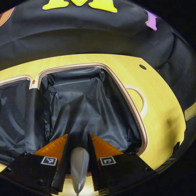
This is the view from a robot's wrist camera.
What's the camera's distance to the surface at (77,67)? The surface at (77,67) sits about 24.5 cm away.
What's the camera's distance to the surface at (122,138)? The surface at (122,138) sits about 20.0 cm away.
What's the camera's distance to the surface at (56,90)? The surface at (56,90) sits about 24.0 cm away.
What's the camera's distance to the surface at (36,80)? The surface at (36,80) sits about 17.5 cm away.
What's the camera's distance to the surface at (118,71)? The surface at (118,71) sits about 39.0 cm away.
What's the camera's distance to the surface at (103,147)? The surface at (103,147) sits about 9.6 cm away.
